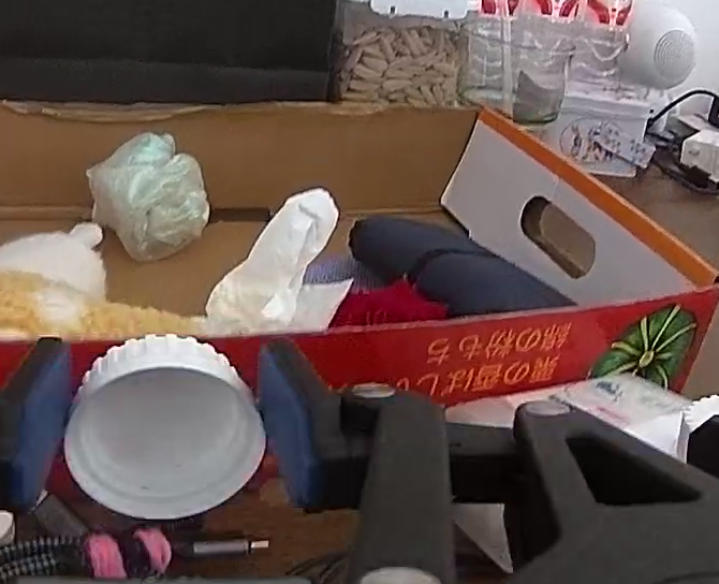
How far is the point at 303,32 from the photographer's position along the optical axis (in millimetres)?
542

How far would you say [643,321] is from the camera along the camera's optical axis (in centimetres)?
30.4

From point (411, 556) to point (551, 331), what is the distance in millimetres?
223

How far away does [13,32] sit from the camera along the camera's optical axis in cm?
48.7

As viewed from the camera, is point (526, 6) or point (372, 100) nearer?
point (372, 100)

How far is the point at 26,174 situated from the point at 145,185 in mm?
84

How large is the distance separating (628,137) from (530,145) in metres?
0.23

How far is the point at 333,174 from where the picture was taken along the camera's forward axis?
47.9 centimetres

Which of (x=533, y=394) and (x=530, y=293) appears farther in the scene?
(x=530, y=293)

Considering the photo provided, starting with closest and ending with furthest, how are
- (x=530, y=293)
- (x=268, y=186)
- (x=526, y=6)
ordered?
(x=530, y=293)
(x=268, y=186)
(x=526, y=6)

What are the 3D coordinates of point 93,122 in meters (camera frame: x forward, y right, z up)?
(0.412, -0.144, 0.091)

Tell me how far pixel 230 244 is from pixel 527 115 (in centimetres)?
25.0

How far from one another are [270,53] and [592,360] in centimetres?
34.5

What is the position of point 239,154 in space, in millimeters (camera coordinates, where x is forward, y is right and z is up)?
(451, -68, 79)

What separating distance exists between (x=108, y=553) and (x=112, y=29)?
0.40m

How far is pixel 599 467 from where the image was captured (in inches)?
3.88

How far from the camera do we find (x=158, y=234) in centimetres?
39.7

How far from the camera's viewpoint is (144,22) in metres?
0.51

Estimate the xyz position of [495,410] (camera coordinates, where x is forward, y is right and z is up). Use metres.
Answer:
(0.276, 0.048, -0.042)

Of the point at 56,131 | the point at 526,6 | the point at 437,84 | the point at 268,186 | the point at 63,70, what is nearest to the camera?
the point at 56,131

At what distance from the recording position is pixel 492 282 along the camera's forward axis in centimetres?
35.3

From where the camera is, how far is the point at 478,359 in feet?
0.91

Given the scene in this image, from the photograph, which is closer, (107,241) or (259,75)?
(107,241)
